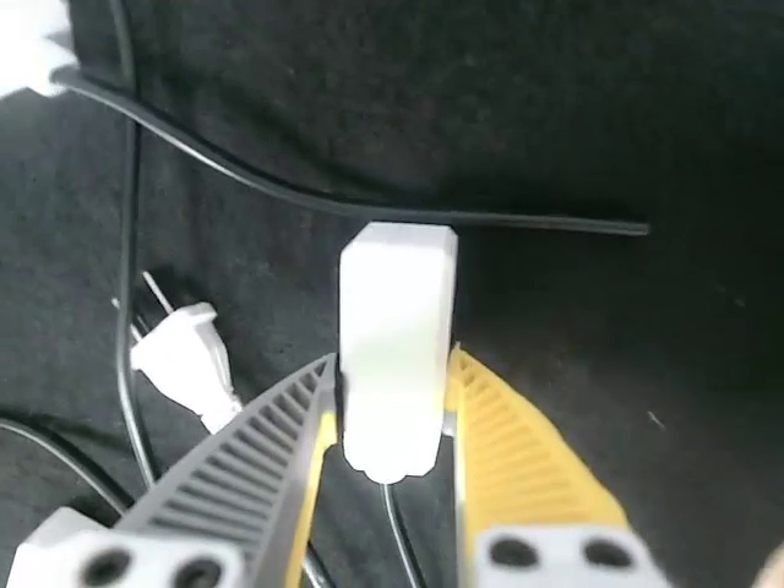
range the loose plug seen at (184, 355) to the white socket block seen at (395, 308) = 6.5 centimeters
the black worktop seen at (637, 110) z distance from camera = 11.5 centimeters
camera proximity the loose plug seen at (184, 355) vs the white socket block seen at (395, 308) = the white socket block
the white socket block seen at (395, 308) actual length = 5.6 centimeters
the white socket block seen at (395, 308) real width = 2.2 centimeters
